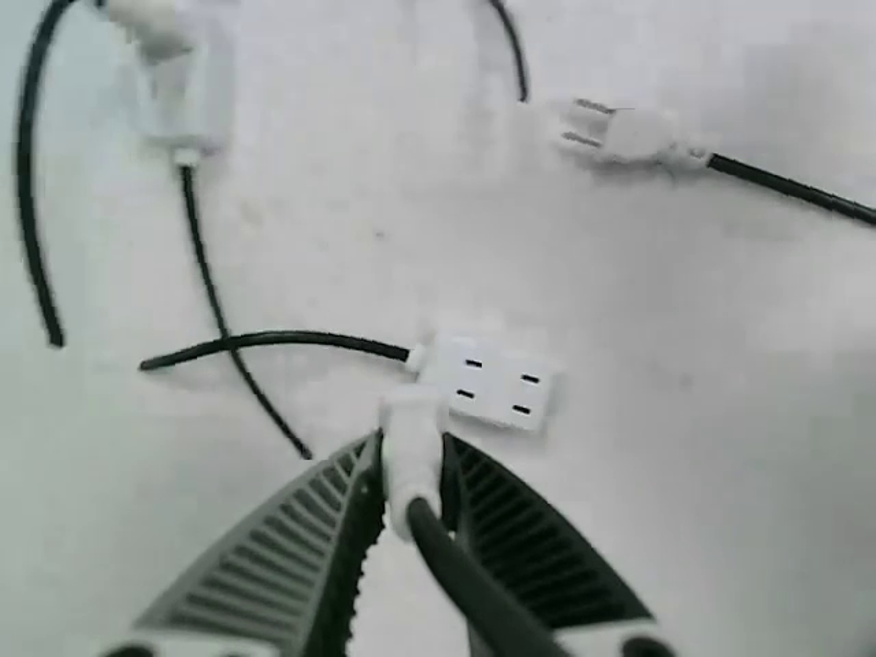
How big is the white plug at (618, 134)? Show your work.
True size ≈ 5.3 cm
Edge pixels: (567, 126), (710, 150)
Size in the image = √((710 - 567)² + (150 - 126)²) = 145 px
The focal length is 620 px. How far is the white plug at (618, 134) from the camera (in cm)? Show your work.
Depth = focal length × true size / size in the image = 620 × 5.3 / 145 = 22.7 cm
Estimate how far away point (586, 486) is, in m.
0.252
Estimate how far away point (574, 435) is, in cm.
25.1
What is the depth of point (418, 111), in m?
0.250
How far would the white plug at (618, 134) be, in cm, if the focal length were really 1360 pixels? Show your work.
Depth = focal length × true size / size in the image = 1360 × 5.3 / 145 = 49.7 cm
